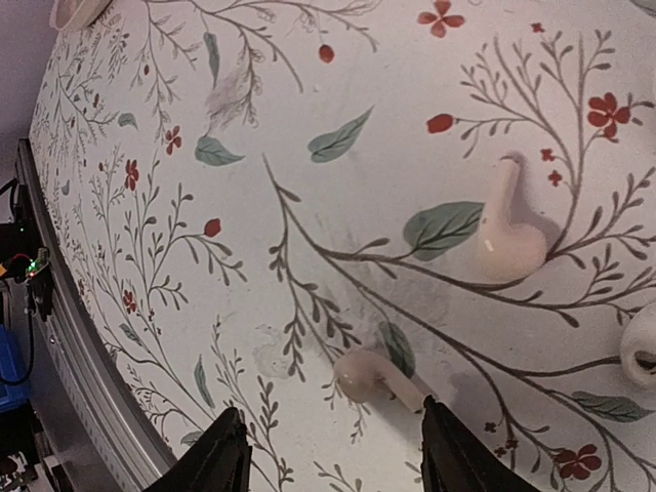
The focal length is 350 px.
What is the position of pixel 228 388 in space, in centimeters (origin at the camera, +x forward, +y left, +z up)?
(14.8, 4.7, -6.7)

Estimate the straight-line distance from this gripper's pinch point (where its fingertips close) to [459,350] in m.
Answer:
0.043

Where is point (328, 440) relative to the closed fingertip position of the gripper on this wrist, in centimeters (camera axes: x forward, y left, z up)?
(2.8, 0.2, -2.4)

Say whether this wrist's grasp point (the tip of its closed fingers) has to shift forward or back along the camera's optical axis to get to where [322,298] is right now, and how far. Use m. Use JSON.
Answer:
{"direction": "forward", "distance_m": 0.025}

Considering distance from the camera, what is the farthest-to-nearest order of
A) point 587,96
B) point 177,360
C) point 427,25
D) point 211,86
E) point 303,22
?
point 177,360, point 211,86, point 303,22, point 427,25, point 587,96

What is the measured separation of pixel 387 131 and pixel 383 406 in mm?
90

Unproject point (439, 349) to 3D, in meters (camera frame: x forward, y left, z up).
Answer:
(0.099, -0.033, -0.032)

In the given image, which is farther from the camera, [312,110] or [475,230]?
[312,110]

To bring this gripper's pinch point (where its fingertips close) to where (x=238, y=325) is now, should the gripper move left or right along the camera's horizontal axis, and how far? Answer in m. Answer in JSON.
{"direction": "left", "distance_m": 0.039}

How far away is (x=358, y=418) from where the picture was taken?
4.50 inches

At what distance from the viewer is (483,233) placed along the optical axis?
0.261ft

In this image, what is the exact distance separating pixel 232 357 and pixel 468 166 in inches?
4.75

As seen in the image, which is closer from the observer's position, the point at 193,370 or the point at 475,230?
the point at 475,230

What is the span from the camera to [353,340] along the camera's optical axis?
0.113 metres

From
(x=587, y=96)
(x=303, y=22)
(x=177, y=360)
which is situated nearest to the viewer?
(x=587, y=96)

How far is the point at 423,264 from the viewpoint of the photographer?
10.0cm

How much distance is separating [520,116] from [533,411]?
8.6 centimetres

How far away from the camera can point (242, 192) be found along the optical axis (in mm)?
135

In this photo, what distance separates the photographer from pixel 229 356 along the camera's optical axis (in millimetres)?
145

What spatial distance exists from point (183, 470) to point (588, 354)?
0.349 feet

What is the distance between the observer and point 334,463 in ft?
0.396

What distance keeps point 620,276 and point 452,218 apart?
5.2cm

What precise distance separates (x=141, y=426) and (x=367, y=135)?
251mm

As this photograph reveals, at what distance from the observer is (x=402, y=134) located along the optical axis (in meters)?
0.101

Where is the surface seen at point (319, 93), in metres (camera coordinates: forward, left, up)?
(0.114, 0.004, 0.052)

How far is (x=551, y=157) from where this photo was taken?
7.9 centimetres
